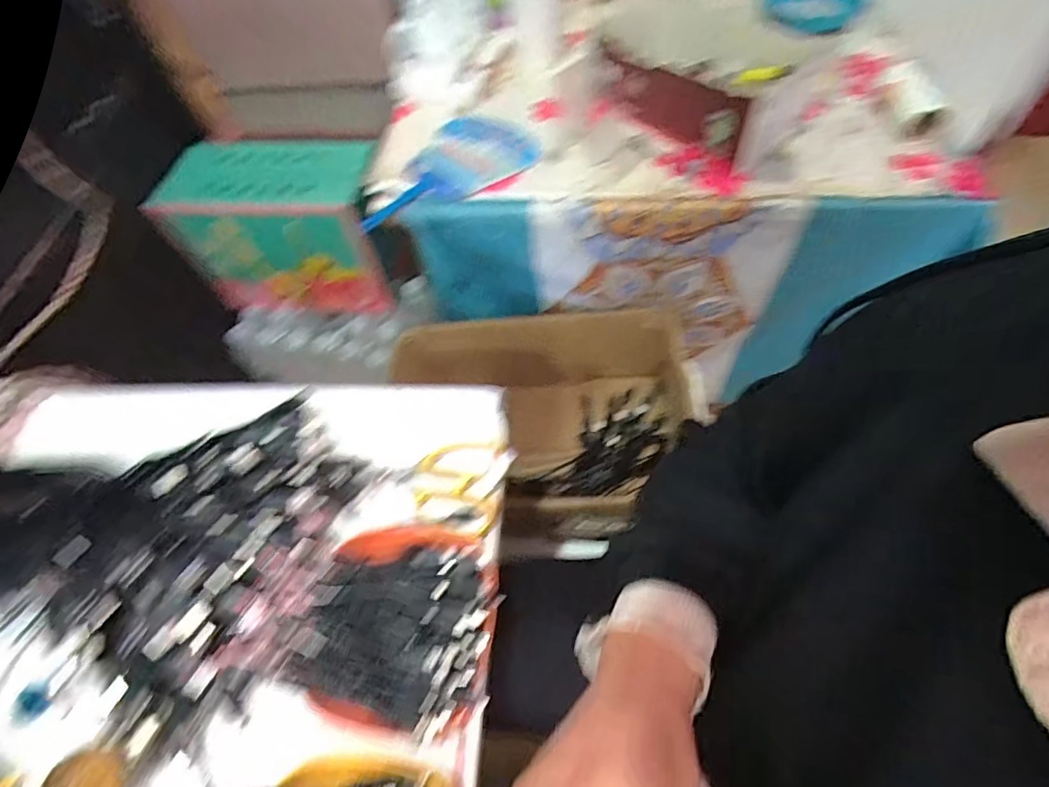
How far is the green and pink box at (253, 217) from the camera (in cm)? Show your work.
Edge pixels: (145, 206), (392, 303)
Actual size: about 46.3 cm
Apparent size = sqrt((392 - 145)^2 + (303 - 206)^2) = 265 px
Focal length: about 500 px
Depth = focal length * actual size / apparent size = 500 * 46.3 / 265 = 87.4 cm
